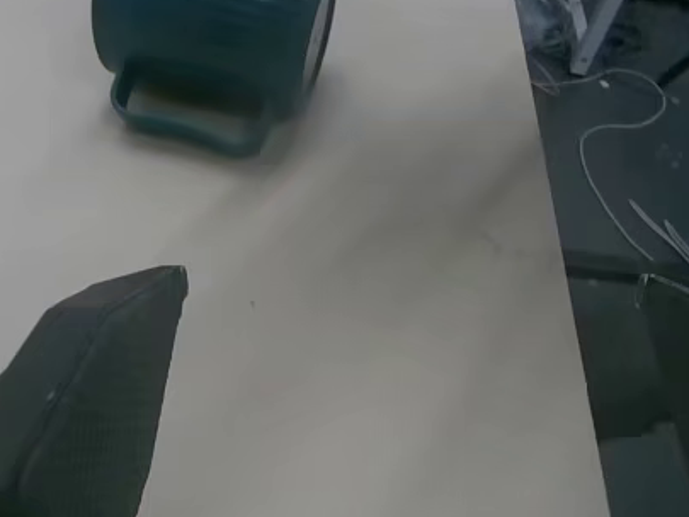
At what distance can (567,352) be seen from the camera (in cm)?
25.3

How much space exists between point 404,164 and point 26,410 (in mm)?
258

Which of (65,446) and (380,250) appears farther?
(380,250)

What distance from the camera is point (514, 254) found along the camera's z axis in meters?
0.28

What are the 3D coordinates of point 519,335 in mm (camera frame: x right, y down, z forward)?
(67, 30, 255)

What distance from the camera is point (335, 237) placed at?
10.83 inches

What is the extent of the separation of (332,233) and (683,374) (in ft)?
0.65

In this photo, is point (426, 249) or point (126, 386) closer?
point (126, 386)

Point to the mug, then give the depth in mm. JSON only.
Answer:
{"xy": [211, 2], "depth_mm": 252}

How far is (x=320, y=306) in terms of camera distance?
0.25m

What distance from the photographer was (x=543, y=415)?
0.23 metres

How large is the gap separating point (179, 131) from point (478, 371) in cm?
15.8

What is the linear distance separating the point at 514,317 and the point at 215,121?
0.15 metres

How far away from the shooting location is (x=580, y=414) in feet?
0.77

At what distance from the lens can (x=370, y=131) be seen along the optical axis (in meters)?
0.32

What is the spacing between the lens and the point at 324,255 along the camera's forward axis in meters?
0.27

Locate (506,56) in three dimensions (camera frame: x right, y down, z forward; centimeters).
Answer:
(9.0, -11.3, 36.9)
